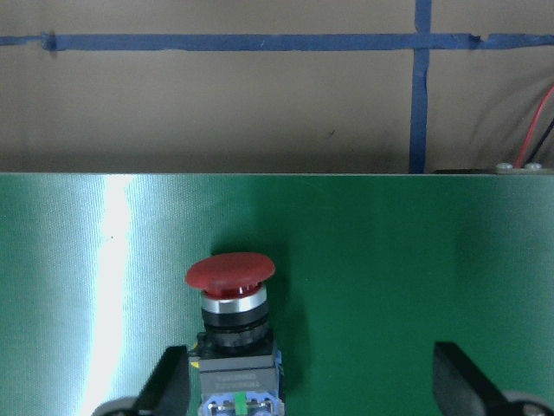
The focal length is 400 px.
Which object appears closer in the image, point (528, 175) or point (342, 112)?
point (528, 175)

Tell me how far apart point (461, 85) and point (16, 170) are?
0.968 feet

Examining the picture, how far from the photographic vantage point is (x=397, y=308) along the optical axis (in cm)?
19.7

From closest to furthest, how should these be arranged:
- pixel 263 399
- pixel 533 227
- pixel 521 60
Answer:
pixel 263 399, pixel 533 227, pixel 521 60

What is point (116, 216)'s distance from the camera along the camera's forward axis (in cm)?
19.6

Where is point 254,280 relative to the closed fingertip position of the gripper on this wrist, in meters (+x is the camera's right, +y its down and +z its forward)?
(-0.022, -0.026, 0.016)

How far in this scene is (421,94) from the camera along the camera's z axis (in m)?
0.257

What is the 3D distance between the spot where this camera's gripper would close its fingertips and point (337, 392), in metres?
0.055

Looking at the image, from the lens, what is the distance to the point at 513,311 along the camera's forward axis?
0.646ft

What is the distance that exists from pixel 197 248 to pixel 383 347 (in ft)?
0.340

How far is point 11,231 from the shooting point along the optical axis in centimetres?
19.6

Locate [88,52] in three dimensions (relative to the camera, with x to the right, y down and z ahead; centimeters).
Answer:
(-12.2, -10.0, 25.9)

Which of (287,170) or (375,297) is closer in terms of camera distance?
(375,297)

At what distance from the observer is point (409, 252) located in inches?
7.69

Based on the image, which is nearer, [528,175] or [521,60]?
[528,175]

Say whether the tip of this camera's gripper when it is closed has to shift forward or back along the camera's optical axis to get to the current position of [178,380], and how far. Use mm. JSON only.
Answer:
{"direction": "back", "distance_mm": 28}

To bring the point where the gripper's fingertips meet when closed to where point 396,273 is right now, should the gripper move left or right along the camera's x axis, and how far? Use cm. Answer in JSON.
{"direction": "right", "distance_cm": 4.6}

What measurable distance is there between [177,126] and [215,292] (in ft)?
0.429

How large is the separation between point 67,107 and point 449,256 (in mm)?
246

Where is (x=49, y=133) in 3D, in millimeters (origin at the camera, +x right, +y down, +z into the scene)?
(-150, -49, 263)

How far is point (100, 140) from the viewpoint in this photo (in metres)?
0.263

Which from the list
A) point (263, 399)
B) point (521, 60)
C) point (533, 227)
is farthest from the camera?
point (521, 60)

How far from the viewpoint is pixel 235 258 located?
0.189 metres

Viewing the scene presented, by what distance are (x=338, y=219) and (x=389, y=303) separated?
49 millimetres

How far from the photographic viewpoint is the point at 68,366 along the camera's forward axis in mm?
201

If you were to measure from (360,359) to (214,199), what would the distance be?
107 mm

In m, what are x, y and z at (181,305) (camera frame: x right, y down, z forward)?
(-0.048, 0.048, 0.199)
